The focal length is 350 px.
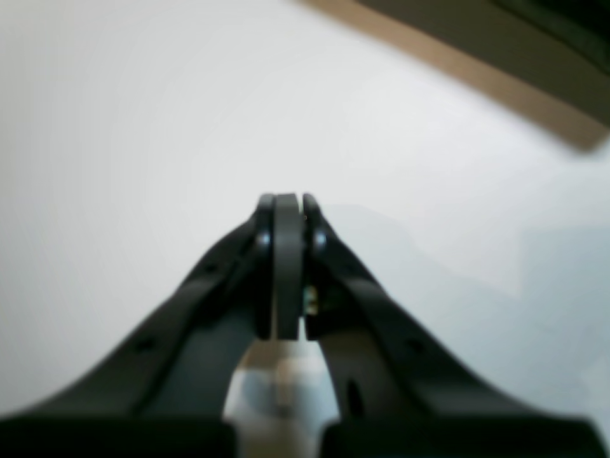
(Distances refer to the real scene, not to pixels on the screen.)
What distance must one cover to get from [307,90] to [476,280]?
104mm

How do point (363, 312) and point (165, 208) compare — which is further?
point (165, 208)

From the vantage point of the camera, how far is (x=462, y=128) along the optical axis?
0.138 meters

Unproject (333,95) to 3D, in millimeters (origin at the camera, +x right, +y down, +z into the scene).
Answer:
(12, -58, 150)

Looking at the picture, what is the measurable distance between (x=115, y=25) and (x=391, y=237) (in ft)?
0.593

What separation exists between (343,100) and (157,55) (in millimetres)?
100

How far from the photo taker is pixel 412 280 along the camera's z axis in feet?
0.459

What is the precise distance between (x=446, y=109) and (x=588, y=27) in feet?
0.163

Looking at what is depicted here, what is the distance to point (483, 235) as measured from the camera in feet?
0.441

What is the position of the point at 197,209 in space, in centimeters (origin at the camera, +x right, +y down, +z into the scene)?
(-5.2, -0.9, 16.4)

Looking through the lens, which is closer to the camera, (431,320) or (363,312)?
(363,312)

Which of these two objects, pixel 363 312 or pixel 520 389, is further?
pixel 520 389

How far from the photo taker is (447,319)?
0.136 metres

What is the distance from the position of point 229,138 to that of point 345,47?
0.065 m

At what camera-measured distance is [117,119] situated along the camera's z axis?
0.581ft

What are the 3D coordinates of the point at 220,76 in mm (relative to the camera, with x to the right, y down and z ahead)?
(-41, -73, 164)

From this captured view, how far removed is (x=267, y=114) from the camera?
15.7 centimetres

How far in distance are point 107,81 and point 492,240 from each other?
0.200 meters

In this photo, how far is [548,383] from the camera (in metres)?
0.128

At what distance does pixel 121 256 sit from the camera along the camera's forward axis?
173mm

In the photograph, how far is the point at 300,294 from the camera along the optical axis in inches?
3.76
